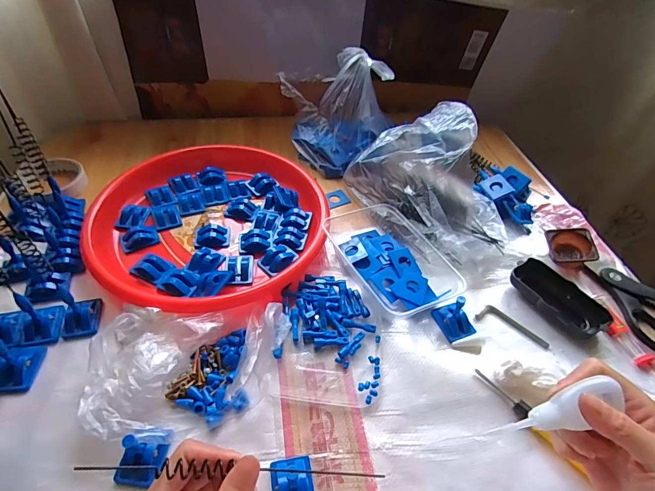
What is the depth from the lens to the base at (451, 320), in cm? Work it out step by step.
Edges: (447, 304), (464, 338)
Physical size across the view ≈ 4.2 cm
Size in pixels = √((464 - 447)² + (338 - 304)²) = 38 px
Focal length ≈ 380 px
Distance from the camera = focal length × physical size / size in pixels = 380 × 4.2 / 38 = 42.0 cm
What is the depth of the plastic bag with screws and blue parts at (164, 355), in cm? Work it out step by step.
Edges: (86, 373), (271, 368)
Physical size across the view ≈ 17.8 cm
Size in pixels = √((271 - 86)² + (373 - 368)²) = 185 px
Distance from the camera = focal length × physical size / size in pixels = 380 × 17.8 / 185 = 36.6 cm
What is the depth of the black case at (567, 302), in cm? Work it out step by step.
Edges: (515, 267), (605, 330)
Physical size across the view ≈ 13.0 cm
Size in pixels = √((605 - 515)² + (330 - 267)²) = 110 px
Distance from the camera = focal length × physical size / size in pixels = 380 × 13.0 / 110 = 44.9 cm
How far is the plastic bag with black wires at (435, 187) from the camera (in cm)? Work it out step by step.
Edges: (344, 174), (506, 240)
Physical size across the view ≈ 23.7 cm
Size in pixels = √((506 - 344)² + (240 - 174)²) = 175 px
Distance from the camera = focal length × physical size / size in pixels = 380 × 23.7 / 175 = 51.5 cm
